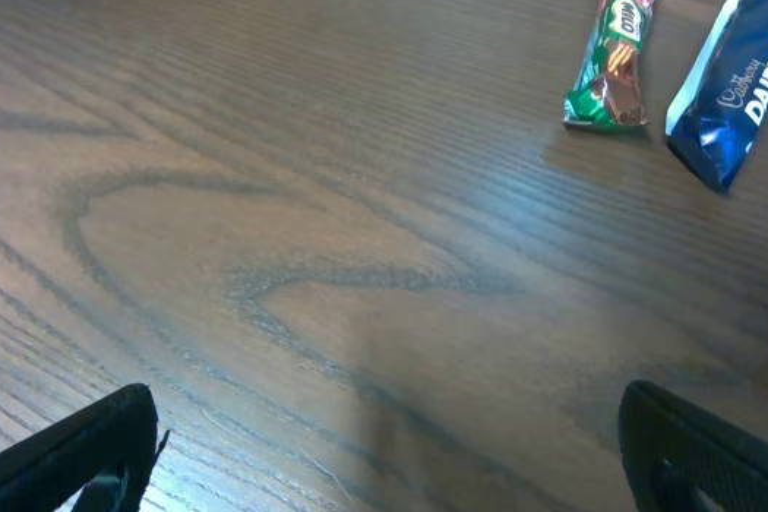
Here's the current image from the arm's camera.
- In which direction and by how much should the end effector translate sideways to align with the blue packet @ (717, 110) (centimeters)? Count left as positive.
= -13
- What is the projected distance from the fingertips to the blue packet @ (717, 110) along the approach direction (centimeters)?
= 12
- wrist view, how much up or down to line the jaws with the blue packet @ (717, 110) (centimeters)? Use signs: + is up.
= +4
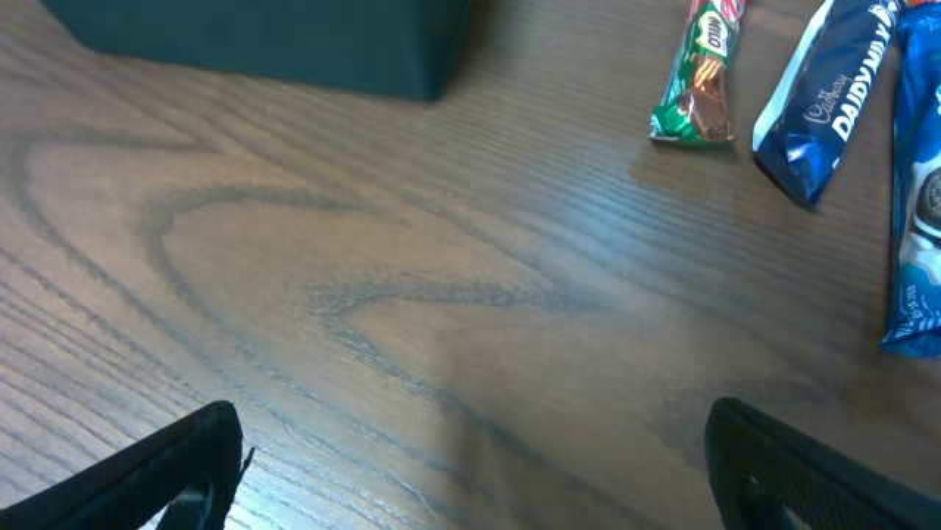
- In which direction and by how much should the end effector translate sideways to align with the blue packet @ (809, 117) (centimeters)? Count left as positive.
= -14
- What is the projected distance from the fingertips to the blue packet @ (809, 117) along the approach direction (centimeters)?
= 12
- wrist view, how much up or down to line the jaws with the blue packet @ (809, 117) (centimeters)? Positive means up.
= +5
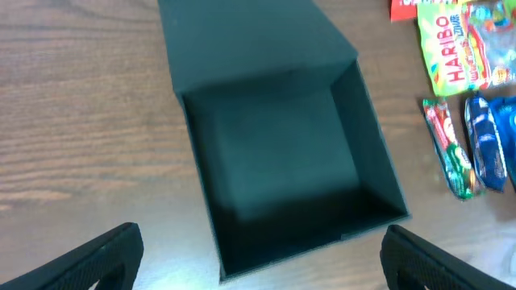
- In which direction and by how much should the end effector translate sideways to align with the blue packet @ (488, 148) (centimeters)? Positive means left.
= -31
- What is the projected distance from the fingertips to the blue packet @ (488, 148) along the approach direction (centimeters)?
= 25
